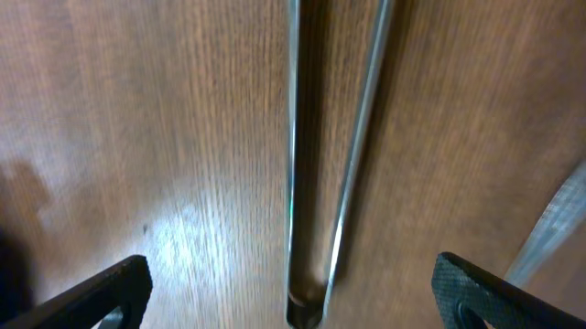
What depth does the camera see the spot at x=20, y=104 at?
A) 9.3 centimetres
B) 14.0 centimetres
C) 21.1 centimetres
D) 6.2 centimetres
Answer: B
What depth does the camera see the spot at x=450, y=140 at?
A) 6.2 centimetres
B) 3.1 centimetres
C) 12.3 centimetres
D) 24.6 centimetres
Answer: C
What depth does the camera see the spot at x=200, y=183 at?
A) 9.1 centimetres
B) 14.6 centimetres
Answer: B
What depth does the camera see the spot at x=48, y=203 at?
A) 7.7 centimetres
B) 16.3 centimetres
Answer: B
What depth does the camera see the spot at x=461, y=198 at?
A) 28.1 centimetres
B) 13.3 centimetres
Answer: B
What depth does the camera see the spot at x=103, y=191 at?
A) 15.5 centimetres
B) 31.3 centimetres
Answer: A
